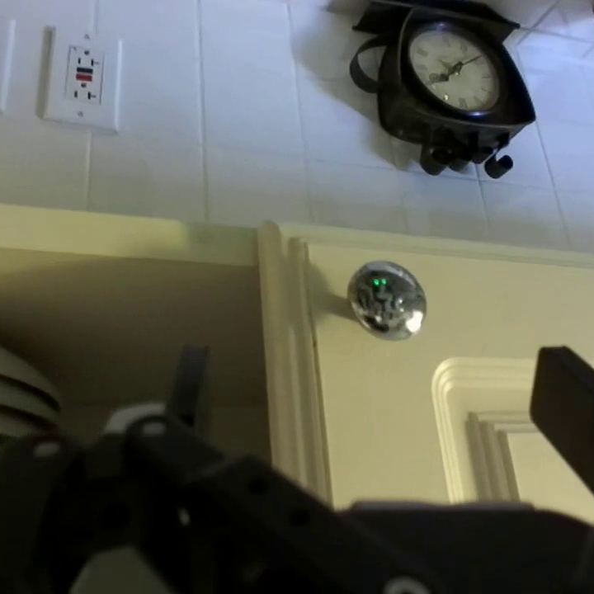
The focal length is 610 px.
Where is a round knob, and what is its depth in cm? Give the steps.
Position in the image: (387, 300)
Edge pixels: (348, 300), (426, 300)
Size in the image = 426 - 348 = 78 px
Real size: about 2.9 cm
Distance from the camera = focal length * real size / size in the image = 610 * 2.9 / 78 = 22.7 cm
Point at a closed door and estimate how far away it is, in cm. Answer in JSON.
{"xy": [380, 445], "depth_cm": 21.0}
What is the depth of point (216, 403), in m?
0.47
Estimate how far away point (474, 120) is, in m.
0.67
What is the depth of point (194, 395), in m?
0.13
